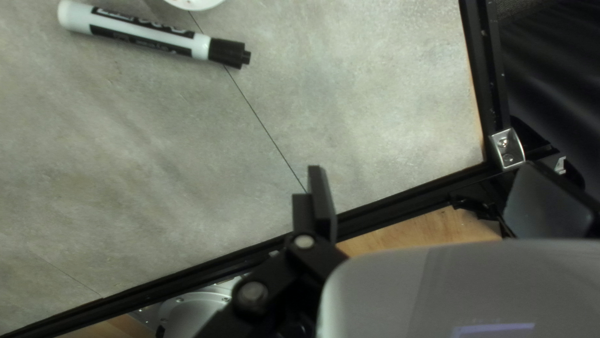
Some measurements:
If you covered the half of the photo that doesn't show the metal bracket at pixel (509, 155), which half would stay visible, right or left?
right
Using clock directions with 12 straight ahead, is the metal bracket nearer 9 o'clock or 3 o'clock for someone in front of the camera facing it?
9 o'clock
